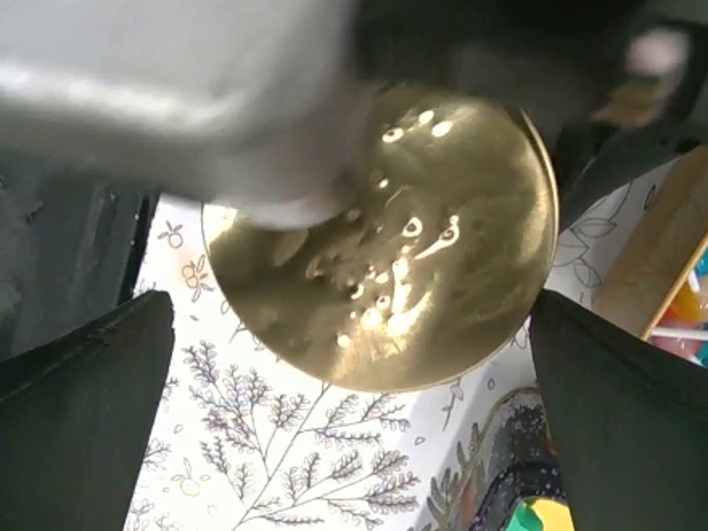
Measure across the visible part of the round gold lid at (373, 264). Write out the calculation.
Real span ~ 8.0 cm
Endpoints: (260, 338), (546, 153)
Span in pixels = sqrt((546 - 260)**2 + (338 - 153)**2) = 341 px
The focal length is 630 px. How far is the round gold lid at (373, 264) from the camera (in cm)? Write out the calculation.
Distance = focal length * real span / span in pixels = 630 * 8.0 / 341 = 14.8 cm
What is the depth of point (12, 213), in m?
0.248
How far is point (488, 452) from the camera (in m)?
0.204
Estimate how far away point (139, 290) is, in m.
0.243
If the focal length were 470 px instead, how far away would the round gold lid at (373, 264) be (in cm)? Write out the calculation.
Distance = focal length * real span / span in pixels = 470 * 8.0 / 341 = 11.0 cm
